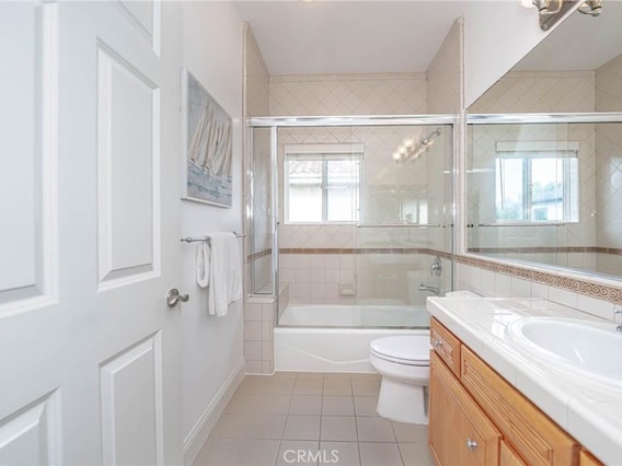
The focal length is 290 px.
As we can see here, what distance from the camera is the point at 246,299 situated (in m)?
2.30

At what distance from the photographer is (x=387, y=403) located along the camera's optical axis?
5.63 ft

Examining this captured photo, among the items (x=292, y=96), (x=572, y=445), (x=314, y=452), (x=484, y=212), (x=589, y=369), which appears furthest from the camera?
(x=292, y=96)

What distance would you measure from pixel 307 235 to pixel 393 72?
6.46 ft

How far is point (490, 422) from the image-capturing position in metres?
0.78

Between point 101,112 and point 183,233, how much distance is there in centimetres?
70

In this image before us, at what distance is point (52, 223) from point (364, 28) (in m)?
2.58

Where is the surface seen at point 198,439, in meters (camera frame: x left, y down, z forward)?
(0.57, 1.05, 1.48)

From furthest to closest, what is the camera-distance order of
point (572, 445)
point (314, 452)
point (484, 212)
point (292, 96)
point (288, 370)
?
point (292, 96) > point (288, 370) > point (484, 212) > point (314, 452) > point (572, 445)

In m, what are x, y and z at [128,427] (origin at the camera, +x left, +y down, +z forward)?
(0.51, 0.54, 0.82)

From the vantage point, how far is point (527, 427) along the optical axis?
63 cm

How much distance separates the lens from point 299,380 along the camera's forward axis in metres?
2.16

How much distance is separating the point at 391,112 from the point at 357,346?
7.88ft

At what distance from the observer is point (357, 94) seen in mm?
3076

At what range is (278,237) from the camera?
268 centimetres

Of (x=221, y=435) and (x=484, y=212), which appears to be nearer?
(x=221, y=435)

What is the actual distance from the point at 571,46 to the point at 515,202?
2.42ft

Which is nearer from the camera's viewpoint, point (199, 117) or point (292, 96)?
point (199, 117)

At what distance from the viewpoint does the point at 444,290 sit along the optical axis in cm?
240

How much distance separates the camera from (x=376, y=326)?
2.42 meters

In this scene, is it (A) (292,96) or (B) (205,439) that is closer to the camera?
(B) (205,439)

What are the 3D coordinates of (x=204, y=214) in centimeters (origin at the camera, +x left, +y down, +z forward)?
(57, -10, 157)

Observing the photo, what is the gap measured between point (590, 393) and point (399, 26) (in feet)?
8.74
